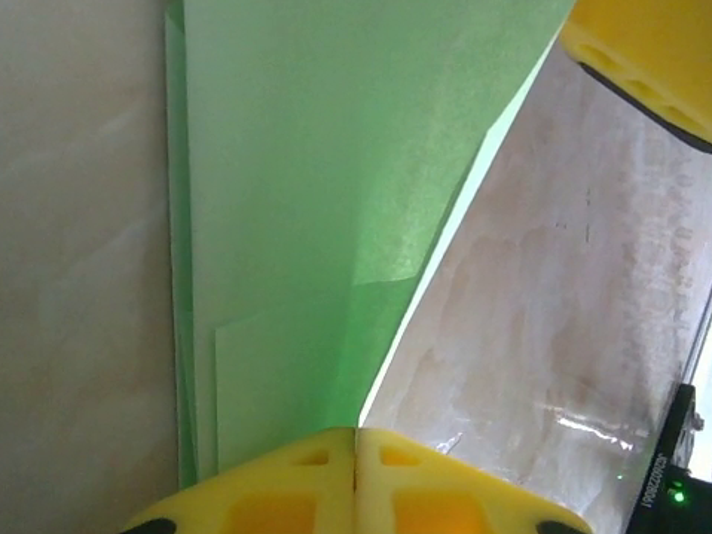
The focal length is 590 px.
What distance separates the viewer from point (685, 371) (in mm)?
448

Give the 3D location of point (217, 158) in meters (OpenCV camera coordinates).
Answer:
(-0.019, -0.015, 0.080)

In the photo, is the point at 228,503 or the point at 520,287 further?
the point at 520,287

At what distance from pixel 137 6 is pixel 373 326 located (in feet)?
0.202

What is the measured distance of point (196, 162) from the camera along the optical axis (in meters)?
0.078

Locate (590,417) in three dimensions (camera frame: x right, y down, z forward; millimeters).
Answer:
(102, 65, 256)

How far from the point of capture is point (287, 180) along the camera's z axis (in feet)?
0.286

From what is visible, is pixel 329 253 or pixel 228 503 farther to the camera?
pixel 329 253

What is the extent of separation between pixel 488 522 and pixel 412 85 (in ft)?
0.216

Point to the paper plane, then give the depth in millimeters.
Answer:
(332, 139), 90 millimeters

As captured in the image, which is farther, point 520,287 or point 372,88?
point 520,287

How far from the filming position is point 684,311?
410mm

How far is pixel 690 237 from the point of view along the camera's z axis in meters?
0.394

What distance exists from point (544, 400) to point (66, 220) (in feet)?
0.585

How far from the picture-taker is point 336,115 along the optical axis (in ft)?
0.294

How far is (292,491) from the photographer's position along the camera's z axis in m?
0.072

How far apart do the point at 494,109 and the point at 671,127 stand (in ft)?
0.168

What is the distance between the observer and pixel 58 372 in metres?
0.070
